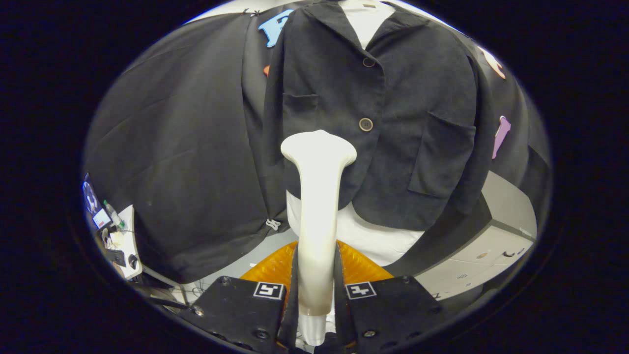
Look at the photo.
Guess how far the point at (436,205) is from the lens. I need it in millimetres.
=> 197mm
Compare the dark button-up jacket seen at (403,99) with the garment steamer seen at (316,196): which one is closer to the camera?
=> the garment steamer
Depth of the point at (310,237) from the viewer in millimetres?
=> 116mm
